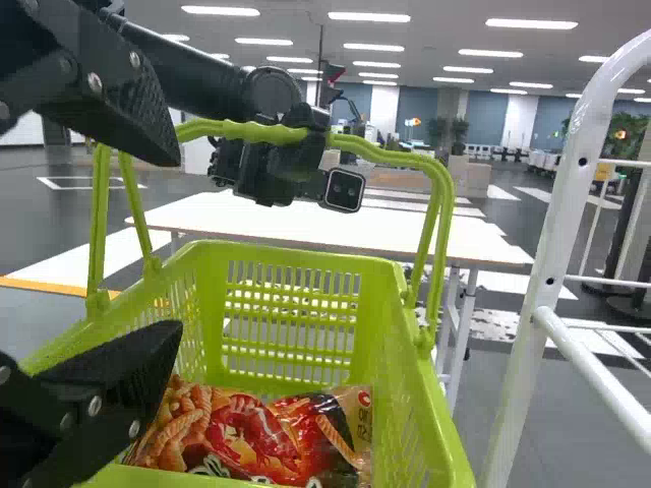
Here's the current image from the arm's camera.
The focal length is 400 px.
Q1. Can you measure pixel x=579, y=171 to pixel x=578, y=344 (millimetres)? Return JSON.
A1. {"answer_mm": 100}

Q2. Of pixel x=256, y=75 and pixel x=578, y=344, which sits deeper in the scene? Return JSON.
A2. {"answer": "pixel x=256, y=75"}

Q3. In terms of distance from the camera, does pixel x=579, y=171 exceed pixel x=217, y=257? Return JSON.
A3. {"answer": false}

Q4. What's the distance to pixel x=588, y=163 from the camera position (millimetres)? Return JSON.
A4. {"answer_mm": 233}

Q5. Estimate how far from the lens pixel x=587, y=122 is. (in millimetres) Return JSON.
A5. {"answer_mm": 226}

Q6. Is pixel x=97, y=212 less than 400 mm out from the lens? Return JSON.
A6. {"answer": true}

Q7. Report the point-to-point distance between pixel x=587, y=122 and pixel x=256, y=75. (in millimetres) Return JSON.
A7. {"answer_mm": 321}

